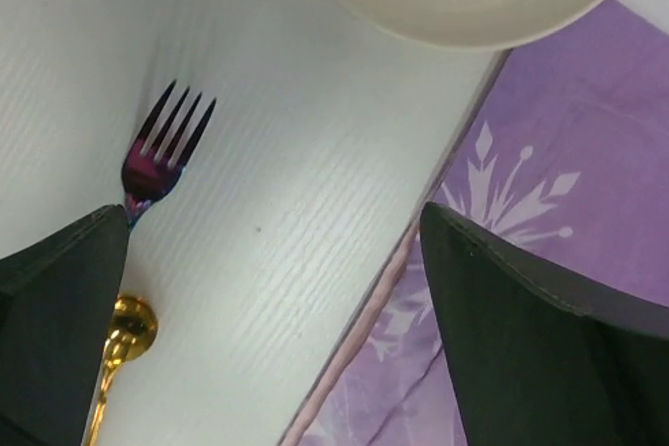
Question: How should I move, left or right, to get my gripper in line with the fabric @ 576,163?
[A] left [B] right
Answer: B

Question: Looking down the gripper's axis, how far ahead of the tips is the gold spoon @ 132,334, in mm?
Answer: 15 millimeters

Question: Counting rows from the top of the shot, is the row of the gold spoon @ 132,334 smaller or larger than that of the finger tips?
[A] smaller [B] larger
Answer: B

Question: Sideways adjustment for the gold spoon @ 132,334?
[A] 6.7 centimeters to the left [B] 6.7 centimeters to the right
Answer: A

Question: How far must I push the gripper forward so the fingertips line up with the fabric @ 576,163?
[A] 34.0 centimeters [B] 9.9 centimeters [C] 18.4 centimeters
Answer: B

